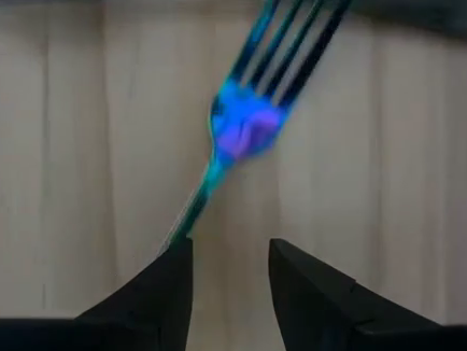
Measured at the fingertips, my distance to the blue-handled fork at <238, 122> is 45 millimetres.
